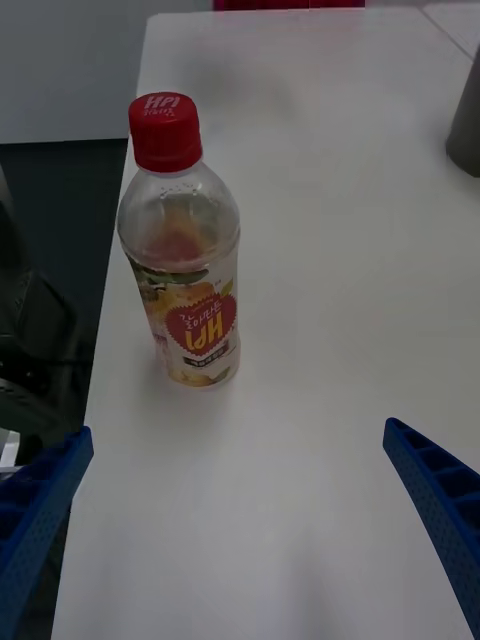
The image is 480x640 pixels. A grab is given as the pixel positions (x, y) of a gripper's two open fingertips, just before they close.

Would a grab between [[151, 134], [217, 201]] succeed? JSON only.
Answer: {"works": true}

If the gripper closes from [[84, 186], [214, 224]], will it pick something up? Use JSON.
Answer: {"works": false, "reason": "slips"}

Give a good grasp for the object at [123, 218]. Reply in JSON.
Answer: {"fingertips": [[121, 191], [227, 172]]}

